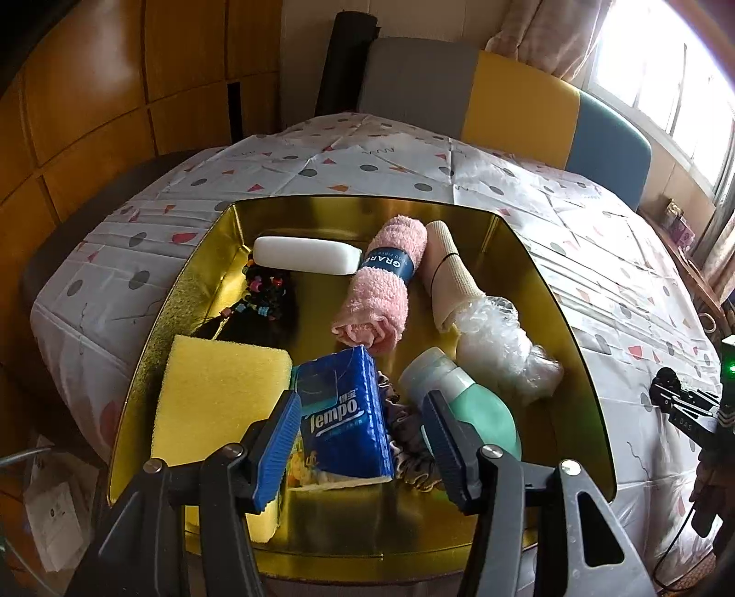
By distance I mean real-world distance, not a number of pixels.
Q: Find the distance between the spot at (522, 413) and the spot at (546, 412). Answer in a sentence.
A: The actual distance between the spot at (522, 413) and the spot at (546, 412) is close to 0.023 metres.
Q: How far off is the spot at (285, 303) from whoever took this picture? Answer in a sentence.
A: Measured from the camera, the spot at (285, 303) is 0.203 metres away.
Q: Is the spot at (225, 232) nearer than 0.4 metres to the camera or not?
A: Yes
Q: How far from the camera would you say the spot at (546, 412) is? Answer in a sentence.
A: The scene depth at the spot at (546, 412) is 0.173 metres.
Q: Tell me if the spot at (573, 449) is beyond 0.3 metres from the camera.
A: No
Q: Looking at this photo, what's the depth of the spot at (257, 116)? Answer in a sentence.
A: Seen from the camera, the spot at (257, 116) lies at a depth of 0.944 metres.
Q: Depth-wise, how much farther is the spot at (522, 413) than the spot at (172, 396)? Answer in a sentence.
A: Taking the spot at (172, 396) as the reference, the spot at (522, 413) is farther away by 0.057 metres.
